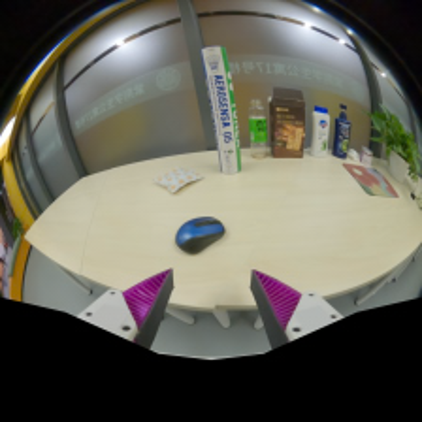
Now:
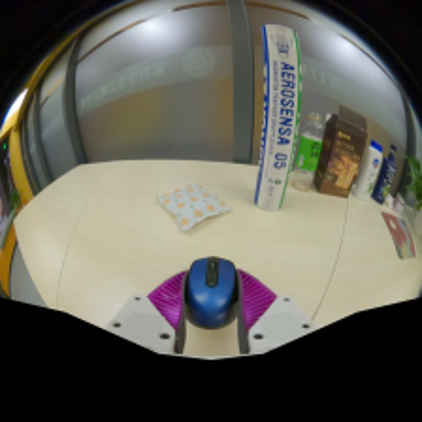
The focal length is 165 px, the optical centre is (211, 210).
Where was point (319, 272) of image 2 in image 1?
[268, 201]
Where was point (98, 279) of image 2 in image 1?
[118, 233]
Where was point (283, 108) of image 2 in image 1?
[220, 104]
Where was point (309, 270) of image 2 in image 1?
[260, 201]
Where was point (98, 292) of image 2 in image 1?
[118, 240]
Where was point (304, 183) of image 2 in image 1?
[261, 153]
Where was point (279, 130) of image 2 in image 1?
[221, 118]
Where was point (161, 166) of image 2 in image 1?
[153, 163]
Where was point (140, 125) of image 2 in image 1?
[131, 135]
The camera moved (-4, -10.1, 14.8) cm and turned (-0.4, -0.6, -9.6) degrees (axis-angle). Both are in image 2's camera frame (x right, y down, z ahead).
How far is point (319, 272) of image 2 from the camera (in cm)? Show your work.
In image 1: (268, 201)
Lens distortion: too large to triangulate
Depth ~ 21.2 cm
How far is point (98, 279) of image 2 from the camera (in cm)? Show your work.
In image 1: (118, 233)
Lens distortion: too large to triangulate
Depth ~ 21.1 cm
